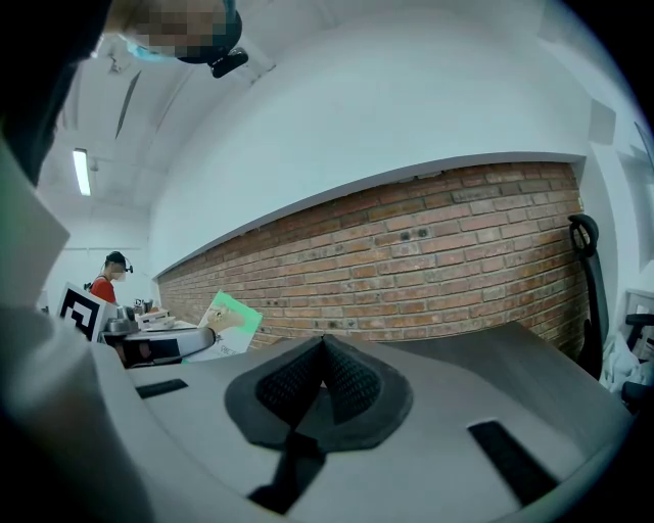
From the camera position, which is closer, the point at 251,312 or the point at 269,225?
the point at 251,312

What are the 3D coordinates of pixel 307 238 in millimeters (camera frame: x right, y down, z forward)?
(-89, -102, 766)

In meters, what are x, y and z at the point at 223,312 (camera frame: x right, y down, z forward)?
(-0.133, 0.070, 0.176)

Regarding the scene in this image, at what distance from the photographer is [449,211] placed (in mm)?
506

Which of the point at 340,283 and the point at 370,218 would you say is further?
the point at 340,283

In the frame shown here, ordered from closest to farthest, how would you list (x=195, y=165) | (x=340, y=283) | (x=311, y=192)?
(x=311, y=192)
(x=340, y=283)
(x=195, y=165)

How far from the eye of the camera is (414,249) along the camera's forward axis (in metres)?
0.570

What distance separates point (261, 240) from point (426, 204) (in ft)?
2.893

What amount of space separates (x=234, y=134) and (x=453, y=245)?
1473 millimetres

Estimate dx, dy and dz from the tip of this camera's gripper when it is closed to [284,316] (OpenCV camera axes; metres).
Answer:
(-0.223, 0.275, 0.732)

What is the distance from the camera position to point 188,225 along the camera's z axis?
112.1 cm

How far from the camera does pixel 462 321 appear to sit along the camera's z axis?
1.588 ft

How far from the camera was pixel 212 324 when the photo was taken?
164mm

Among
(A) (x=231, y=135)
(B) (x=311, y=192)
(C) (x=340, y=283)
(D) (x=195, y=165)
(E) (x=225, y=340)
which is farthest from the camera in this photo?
(D) (x=195, y=165)

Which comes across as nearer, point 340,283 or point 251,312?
point 251,312

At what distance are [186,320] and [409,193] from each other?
2627 millimetres

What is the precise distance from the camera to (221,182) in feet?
2.879

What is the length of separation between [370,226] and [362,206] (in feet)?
0.311

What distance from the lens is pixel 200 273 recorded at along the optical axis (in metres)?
1.264

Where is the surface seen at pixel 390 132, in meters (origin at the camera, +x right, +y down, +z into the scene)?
(0.247, -0.474, 0.456)

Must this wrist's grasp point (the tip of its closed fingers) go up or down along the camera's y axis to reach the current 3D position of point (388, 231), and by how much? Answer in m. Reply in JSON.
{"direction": "up", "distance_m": 0.167}

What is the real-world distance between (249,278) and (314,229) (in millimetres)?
555

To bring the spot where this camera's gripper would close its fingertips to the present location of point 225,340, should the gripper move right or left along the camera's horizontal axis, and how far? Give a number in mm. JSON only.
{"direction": "left", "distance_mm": 120}

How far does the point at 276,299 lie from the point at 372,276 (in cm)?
55.5

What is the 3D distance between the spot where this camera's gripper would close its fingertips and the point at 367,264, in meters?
0.575

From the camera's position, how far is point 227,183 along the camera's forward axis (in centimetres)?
84.5

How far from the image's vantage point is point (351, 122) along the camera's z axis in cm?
51.4
